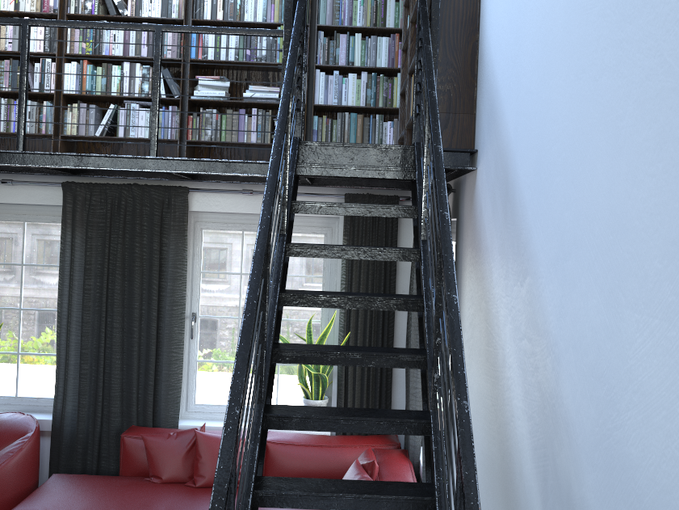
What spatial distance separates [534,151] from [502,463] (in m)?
1.12

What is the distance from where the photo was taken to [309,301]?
2658 millimetres

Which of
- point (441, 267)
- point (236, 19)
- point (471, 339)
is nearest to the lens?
point (441, 267)

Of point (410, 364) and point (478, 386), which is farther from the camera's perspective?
point (478, 386)

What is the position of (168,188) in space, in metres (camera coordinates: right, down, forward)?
(-1.27, -0.49, 5.31)

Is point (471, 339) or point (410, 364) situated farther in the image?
point (471, 339)

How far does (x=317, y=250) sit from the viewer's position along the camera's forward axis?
112 inches

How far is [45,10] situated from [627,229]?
15.9 ft

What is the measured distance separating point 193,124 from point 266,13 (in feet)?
3.12

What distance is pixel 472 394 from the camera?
322cm

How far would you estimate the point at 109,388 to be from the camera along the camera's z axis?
17.7 feet

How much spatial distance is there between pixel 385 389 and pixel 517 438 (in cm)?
297

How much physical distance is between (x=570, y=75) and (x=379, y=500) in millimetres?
1321

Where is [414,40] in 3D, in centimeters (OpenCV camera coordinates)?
(41, -118, 389)

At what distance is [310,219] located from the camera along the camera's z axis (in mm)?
5532

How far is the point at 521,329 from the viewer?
7.74ft

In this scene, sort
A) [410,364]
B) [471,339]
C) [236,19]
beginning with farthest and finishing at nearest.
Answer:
[236,19] > [471,339] > [410,364]

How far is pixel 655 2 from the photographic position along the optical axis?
1.37 metres

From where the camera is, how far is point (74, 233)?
5.31 m

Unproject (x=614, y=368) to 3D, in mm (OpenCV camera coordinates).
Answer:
(592, 245, 1544)

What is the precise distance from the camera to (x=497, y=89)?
9.45 feet

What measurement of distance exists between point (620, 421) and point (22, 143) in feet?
13.3
